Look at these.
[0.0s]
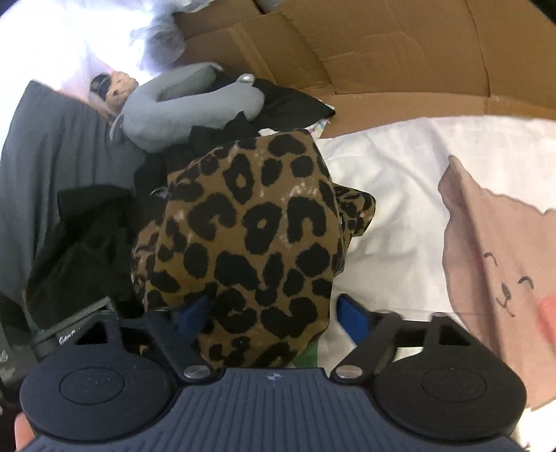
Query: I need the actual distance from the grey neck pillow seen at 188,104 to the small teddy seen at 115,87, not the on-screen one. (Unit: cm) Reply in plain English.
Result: The distance is about 25.6 centimetres.
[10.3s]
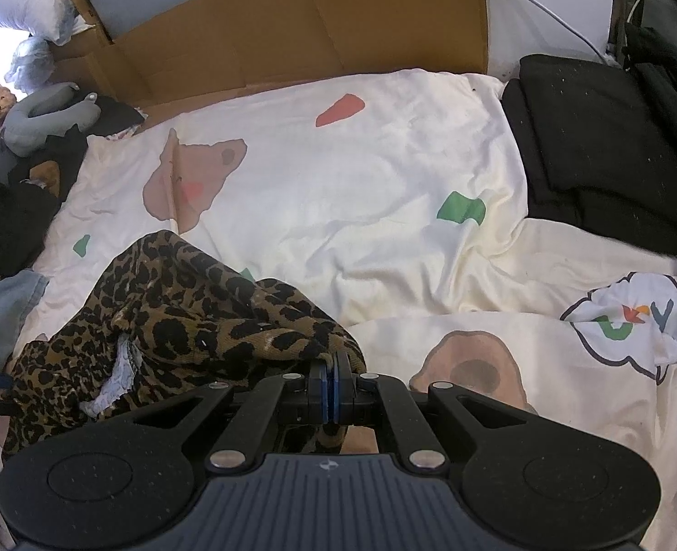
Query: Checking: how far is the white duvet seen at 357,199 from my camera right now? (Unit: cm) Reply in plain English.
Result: 31.4 centimetres from the camera.
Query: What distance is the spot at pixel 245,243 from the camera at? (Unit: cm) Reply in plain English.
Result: Around 31.6 centimetres.
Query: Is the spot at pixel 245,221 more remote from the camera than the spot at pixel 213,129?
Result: no
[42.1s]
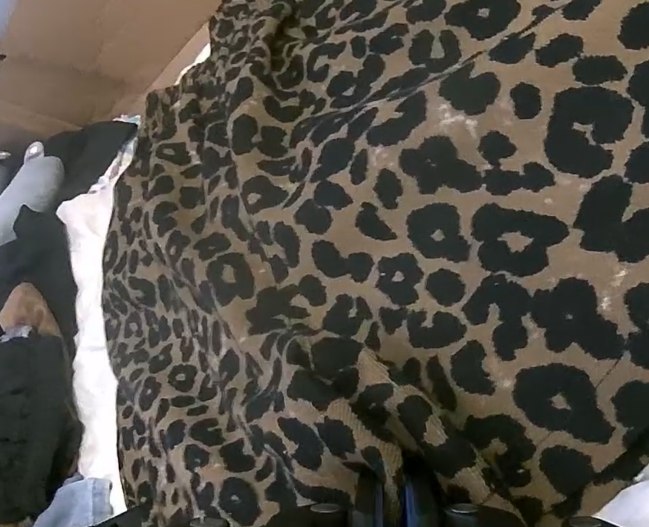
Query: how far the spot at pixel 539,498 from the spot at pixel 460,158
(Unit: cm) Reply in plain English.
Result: Straight line: 10.5 centimetres.
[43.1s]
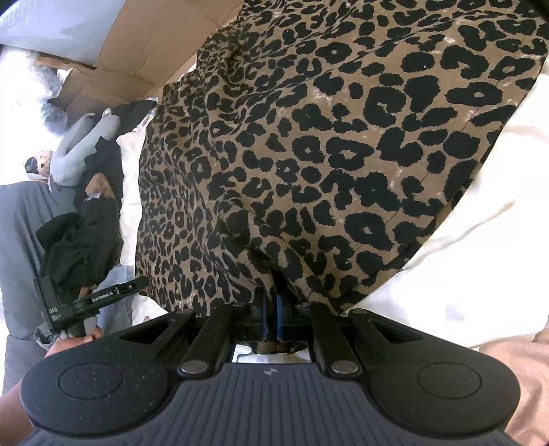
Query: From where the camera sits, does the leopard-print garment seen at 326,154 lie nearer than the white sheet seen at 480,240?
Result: no
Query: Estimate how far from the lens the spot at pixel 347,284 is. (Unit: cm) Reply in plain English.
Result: 13.7 centimetres, roughly.
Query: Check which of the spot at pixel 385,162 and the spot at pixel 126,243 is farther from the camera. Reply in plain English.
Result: The spot at pixel 126,243.
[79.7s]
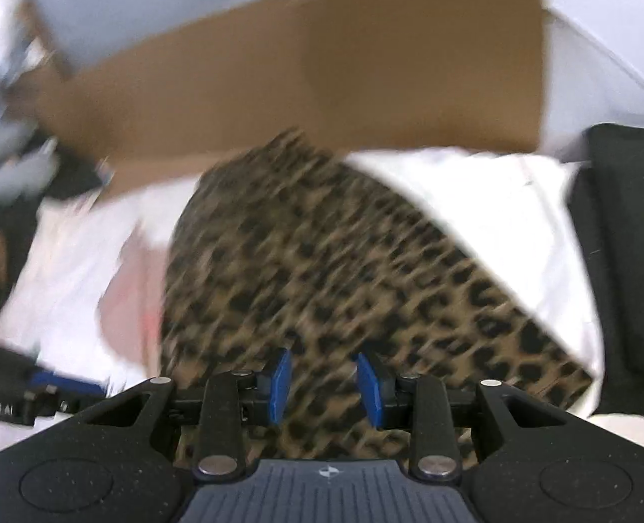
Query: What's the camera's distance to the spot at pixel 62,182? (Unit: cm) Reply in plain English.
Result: 55.1 centimetres or so.
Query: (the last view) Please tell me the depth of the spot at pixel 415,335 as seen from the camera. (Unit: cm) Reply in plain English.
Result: Around 24.0 centimetres.
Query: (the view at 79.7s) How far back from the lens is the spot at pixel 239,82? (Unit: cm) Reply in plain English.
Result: The spot at pixel 239,82 sits about 40.0 centimetres away.
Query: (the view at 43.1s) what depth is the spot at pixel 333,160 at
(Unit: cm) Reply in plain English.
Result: Estimated at 15.4 centimetres.
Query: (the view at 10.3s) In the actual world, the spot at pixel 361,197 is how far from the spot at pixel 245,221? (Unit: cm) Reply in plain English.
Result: Looks like 12.0 centimetres.
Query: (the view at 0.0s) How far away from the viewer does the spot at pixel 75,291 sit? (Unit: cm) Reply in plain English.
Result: Around 21.3 centimetres.
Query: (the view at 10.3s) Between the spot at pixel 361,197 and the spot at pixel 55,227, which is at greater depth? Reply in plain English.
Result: The more distant is the spot at pixel 55,227.
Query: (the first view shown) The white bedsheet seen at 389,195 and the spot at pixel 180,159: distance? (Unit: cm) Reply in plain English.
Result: Estimated: 28.3 centimetres.
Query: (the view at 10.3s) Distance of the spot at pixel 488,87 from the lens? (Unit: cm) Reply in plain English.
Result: It's 35.6 centimetres away.
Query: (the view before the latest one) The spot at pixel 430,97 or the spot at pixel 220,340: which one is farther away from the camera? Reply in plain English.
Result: I'd go with the spot at pixel 430,97.
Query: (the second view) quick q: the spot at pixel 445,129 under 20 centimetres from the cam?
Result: no
